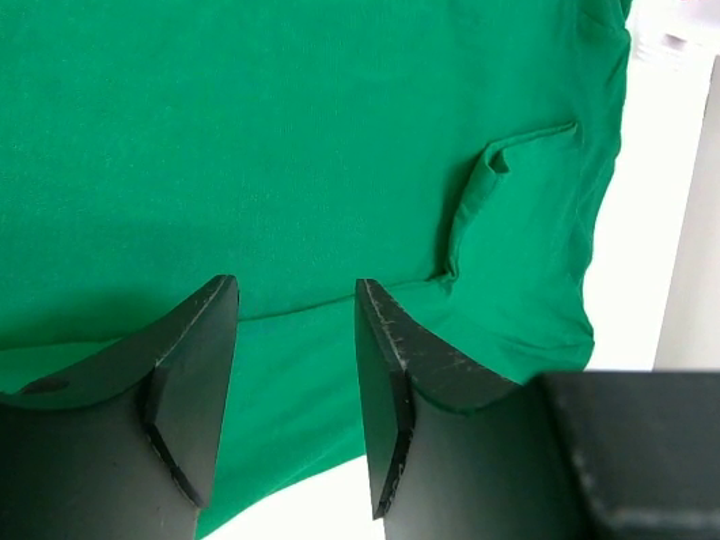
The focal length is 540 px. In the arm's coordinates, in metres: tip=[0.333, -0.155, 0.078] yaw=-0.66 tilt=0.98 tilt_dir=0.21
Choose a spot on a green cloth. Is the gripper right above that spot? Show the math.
Green cloth: at (300, 95)
Going straight down, the gripper lands at: (176, 250)
Offset right in the image ~ 0.059 m
Offset up in the image ~ 0.056 m
Image right, in the arm's axes = (cos(yaw), sin(yaw)) = (cos(-0.66), sin(-0.66)) = (0.790, -0.613)
Image up, in the arm's axes = (-sin(yaw), cos(yaw)) = (0.613, 0.790)
Move = offset right * image right + offset up * image up = 0.059 * (0.790, -0.613) + 0.056 * (0.613, 0.790) = (0.081, 0.008) m
Target = tip + move = (0.333, -0.155) + (0.081, 0.008) = (0.414, -0.147) m
Length of the move = sqrt(0.081**2 + 0.008**2) = 0.081 m
Lined up (within 0.02 m)? 0.081 >= 0.02, so no
